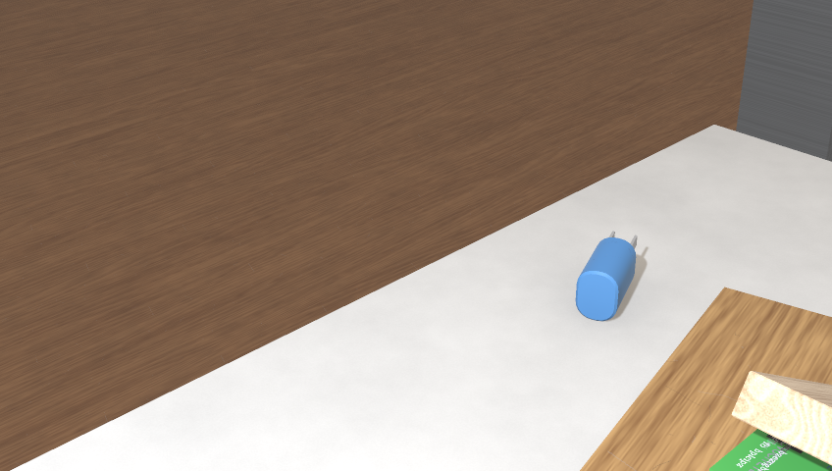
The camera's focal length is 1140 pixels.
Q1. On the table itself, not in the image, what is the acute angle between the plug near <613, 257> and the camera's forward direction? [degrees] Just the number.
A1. 23

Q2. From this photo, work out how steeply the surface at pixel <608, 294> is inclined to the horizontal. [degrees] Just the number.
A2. 90

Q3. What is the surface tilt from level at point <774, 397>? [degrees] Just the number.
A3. 59

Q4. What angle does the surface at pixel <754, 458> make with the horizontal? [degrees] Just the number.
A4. 0

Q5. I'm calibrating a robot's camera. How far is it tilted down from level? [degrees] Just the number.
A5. 28

